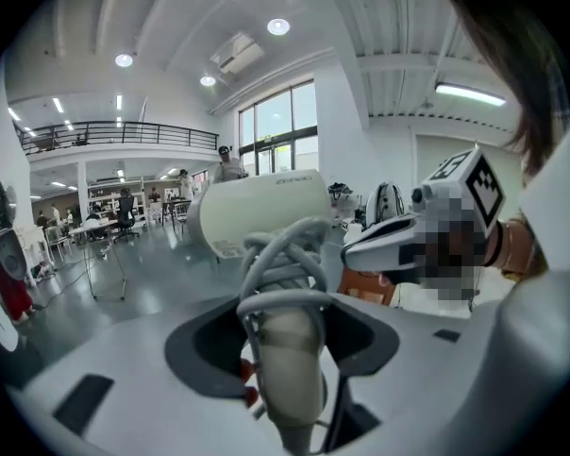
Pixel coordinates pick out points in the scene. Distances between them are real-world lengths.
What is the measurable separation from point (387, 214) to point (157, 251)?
287.8 centimetres

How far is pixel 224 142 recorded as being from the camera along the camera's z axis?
5.048 meters

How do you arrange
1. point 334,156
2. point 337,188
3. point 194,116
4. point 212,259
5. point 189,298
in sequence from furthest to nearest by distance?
point 194,116 → point 334,156 → point 337,188 → point 212,259 → point 189,298

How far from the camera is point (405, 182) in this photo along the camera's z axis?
2.399m

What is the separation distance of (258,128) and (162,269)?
515.8 cm

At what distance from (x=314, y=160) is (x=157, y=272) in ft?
13.660

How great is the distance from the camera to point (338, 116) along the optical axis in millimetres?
2756

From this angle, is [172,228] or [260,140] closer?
[172,228]

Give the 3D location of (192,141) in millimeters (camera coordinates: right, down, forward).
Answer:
(-3578, -3366, 4401)

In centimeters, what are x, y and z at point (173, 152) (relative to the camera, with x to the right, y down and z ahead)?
(-383.1, -257.1, 374.1)

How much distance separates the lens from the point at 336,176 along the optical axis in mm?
3219

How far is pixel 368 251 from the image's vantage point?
0.376 feet

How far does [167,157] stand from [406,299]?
651.8 centimetres

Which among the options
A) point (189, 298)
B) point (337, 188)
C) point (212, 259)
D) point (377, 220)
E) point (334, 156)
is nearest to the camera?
point (377, 220)

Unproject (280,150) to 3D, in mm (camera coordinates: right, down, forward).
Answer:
(-136, -2507, 4230)

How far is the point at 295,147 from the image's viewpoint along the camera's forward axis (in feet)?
12.925

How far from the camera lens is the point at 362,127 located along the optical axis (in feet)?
8.249

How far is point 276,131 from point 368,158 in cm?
303.6

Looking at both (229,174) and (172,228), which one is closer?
(229,174)

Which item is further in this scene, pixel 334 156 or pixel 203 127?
pixel 203 127

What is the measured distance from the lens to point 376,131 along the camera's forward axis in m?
2.427

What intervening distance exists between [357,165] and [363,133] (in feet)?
2.500

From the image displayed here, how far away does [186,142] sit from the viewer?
422.2cm
